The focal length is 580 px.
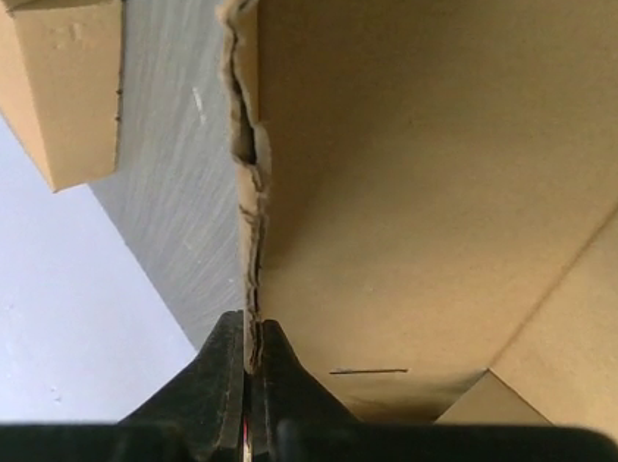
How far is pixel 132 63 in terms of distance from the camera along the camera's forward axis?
36.8 centimetres

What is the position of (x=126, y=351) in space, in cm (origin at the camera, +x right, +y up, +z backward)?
(-23.6, -15.6, -72.1)

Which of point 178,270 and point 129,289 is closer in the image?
point 178,270

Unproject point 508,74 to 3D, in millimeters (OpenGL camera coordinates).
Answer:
(39, 30, -117)

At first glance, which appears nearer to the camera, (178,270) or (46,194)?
(178,270)

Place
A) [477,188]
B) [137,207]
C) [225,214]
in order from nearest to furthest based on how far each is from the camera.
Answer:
1. [477,188]
2. [225,214]
3. [137,207]

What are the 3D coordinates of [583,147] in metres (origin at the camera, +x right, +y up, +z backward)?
(0.062, 0.019, -0.136)

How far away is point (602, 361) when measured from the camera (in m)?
0.173

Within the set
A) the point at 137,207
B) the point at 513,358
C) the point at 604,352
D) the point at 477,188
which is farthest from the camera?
the point at 137,207

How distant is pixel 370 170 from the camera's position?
0.130m

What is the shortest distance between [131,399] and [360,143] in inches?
26.55

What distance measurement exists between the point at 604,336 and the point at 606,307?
1.1 cm

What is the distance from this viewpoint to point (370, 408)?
0.229 m

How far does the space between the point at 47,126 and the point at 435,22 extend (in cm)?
36.8

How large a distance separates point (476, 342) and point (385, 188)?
0.305 feet

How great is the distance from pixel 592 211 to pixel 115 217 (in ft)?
1.979

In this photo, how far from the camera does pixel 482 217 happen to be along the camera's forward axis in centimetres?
15.0

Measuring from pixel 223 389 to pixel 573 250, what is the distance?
0.378 feet

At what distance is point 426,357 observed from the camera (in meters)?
0.206

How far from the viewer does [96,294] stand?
72.5cm

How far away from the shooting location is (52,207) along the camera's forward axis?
0.733 meters

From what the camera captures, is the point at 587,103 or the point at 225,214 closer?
the point at 587,103

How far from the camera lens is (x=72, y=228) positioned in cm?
73.5
